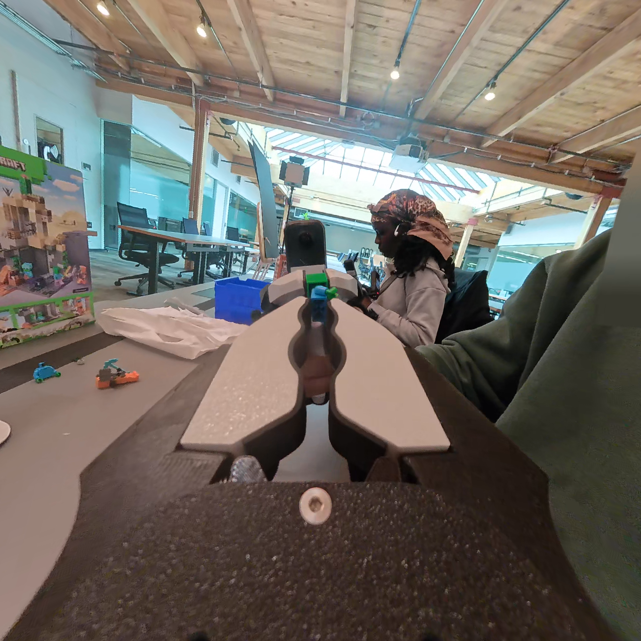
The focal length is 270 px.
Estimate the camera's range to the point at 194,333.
about 48.0 cm
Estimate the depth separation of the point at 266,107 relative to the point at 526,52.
about 155.9 cm
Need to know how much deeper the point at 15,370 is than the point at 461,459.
about 28.0 cm
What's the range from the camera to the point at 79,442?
about 25.7 cm
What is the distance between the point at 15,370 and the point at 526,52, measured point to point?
about 472.5 cm
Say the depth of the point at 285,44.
about 349.2 cm
